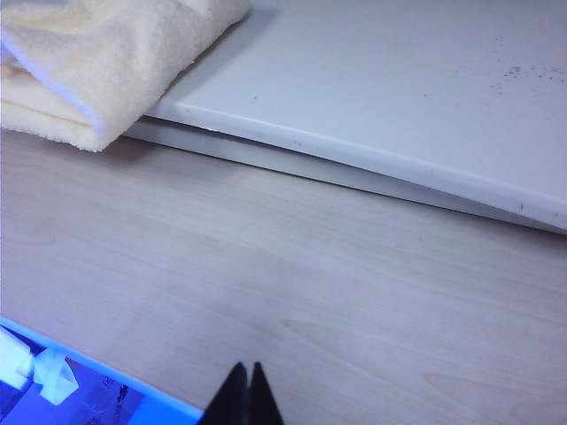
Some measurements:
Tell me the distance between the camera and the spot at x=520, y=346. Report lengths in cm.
~20.9 cm
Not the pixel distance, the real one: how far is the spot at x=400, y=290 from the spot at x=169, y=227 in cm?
~16.1 cm
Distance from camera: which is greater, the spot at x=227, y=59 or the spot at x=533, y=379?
the spot at x=227, y=59
